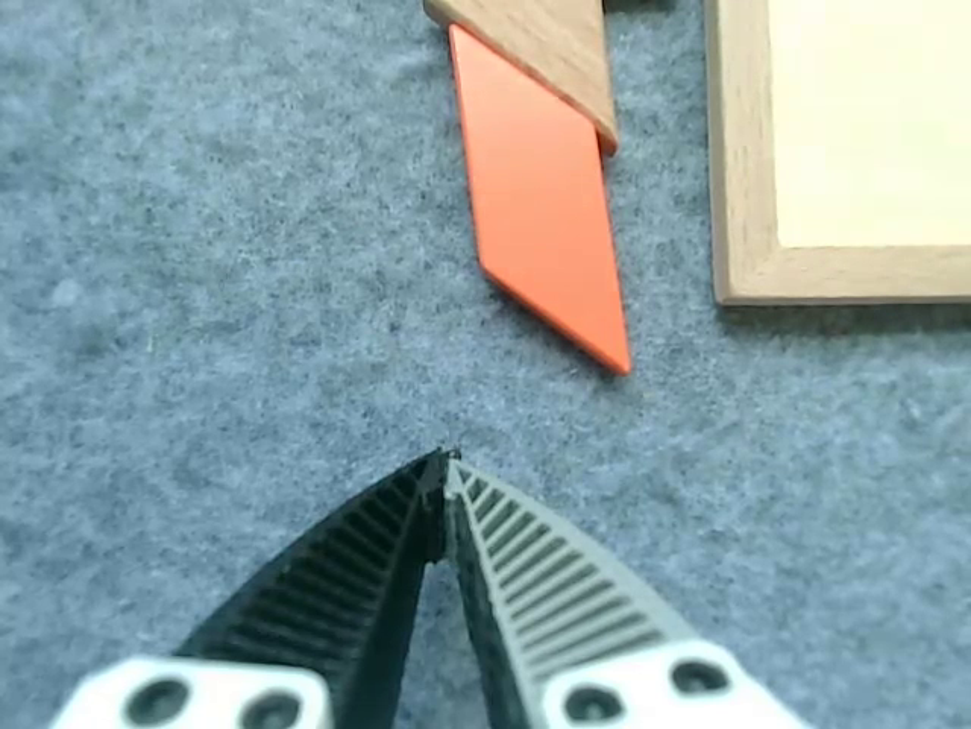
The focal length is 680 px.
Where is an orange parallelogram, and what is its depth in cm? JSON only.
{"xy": [540, 216], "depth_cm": 12.8}
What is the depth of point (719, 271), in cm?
13.1
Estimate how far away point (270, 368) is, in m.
0.136
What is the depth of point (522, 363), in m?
0.135
